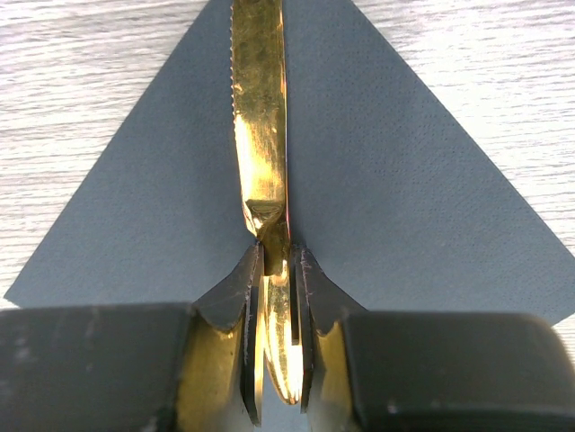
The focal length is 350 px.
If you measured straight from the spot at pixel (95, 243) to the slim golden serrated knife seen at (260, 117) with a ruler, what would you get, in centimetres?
9.5 cm

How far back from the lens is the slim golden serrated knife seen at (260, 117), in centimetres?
12.3 cm

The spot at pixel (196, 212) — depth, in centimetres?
14.6 cm

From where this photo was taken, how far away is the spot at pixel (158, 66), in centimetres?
12.2 cm

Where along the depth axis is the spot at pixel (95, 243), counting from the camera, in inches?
6.1 in

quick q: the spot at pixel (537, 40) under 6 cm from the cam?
no

